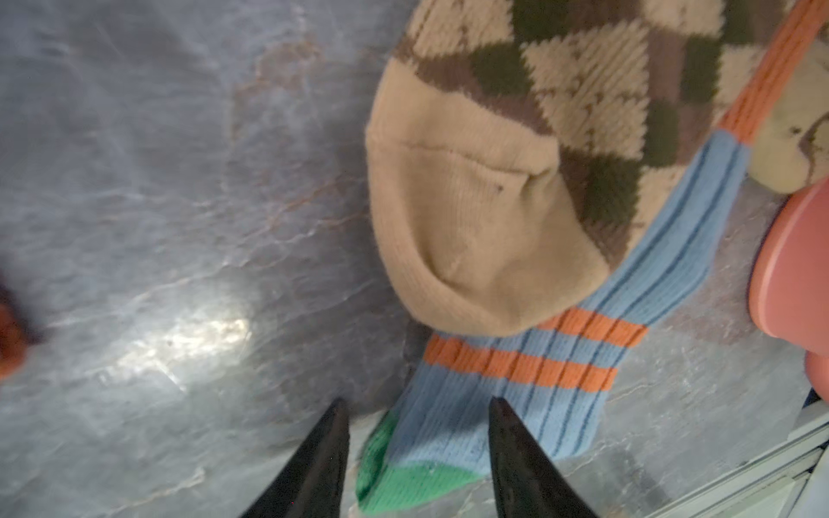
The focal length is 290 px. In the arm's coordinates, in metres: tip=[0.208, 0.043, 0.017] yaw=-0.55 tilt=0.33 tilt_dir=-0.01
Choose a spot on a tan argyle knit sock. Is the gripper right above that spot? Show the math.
Tan argyle knit sock: pixel (470, 215)
Going straight down, the gripper lands at: (418, 417)
Gap right in the image ≈ 0.010 m
Gap up in the image ≈ 0.065 m
Image right, in the arm's axes = (cos(yaw), sin(yaw)) = (cos(-0.55), sin(-0.55)) = (0.853, -0.523)
Image up, in the arm's axes = (-sin(yaw), cos(yaw)) = (0.523, 0.853)
Move = gap right * image right + gap up * image up = 0.010 * (0.853, -0.523) + 0.065 * (0.523, 0.853) = (0.043, 0.050) m
New position = tip + move = (0.208, 0.043) + (0.043, 0.050) = (0.251, 0.093) m
Distance to move = sqrt(0.043^2 + 0.050^2) = 0.066 m
Lined up (within 0.02 m)? 0.066 >= 0.02, so no
